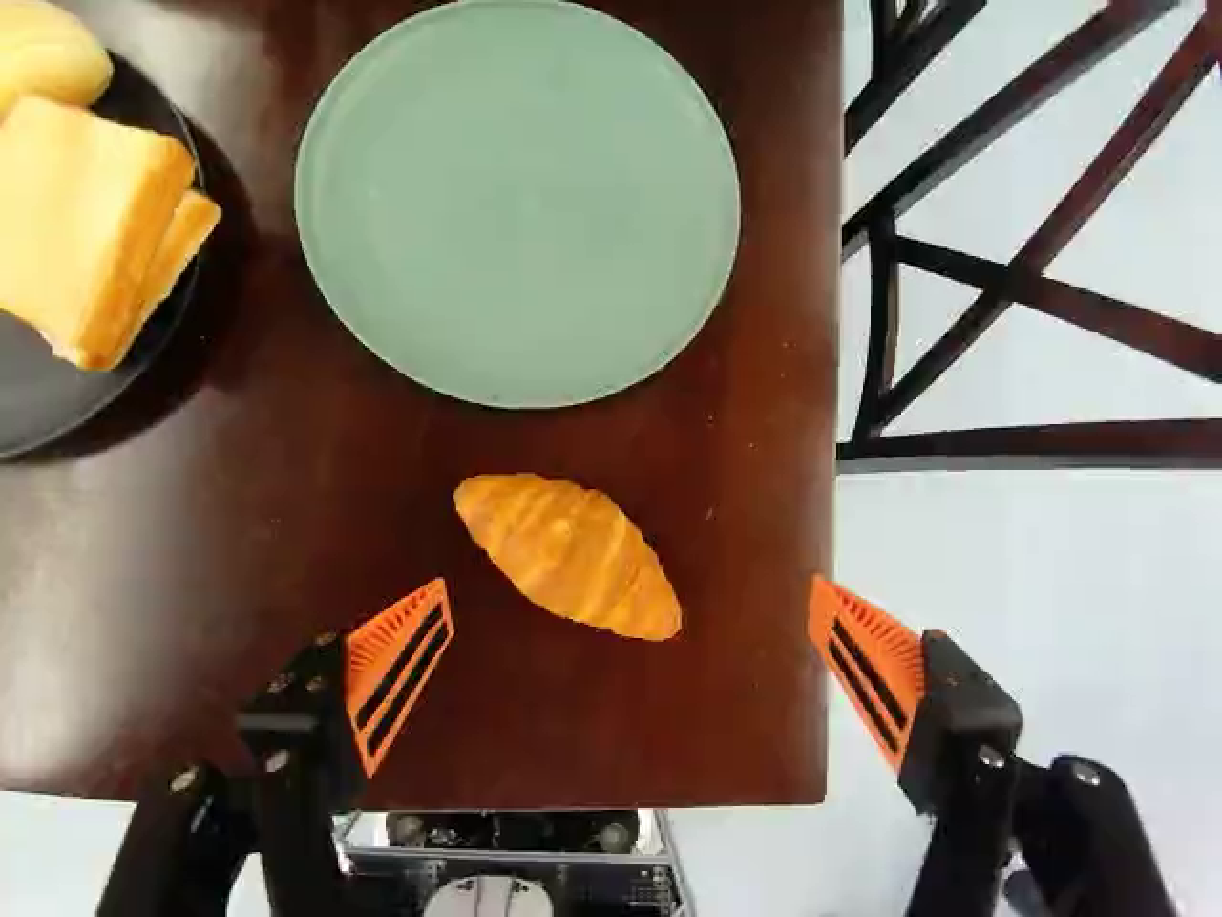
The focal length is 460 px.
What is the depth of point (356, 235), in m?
0.26
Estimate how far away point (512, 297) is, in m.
0.27
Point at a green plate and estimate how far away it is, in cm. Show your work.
Pixel: (516, 190)
Edge pixels: (296, 203), (737, 203)
Span in the image = 737 − 296 = 441 px
True span ≈ 25.3 cm
Distance = focal length × true span ÷ span in the image = 460 × 25.3 ÷ 441 = 26.4 cm
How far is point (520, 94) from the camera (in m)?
0.28
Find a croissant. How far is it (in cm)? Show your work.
Pixel: (558, 535)
Edge pixels: (502, 477), (651, 638)
Span in the image = √((651 − 502)² + (638 − 477)²) = 219 px
True span ≈ 11.9 cm
Distance = focal length × true span ÷ span in the image = 460 × 11.9 ÷ 219 = 25.0 cm
